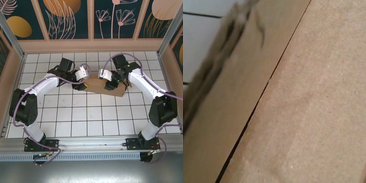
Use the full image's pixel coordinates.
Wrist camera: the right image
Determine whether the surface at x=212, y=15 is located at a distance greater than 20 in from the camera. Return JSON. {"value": false}
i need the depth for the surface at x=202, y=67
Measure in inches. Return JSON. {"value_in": 10.9}
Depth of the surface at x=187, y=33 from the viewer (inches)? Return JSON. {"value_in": 11.9}
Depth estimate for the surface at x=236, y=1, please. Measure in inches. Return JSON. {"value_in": 12.6}
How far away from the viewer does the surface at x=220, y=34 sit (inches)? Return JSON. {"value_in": 11.6}
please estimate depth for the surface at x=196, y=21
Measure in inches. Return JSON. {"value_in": 12.2}
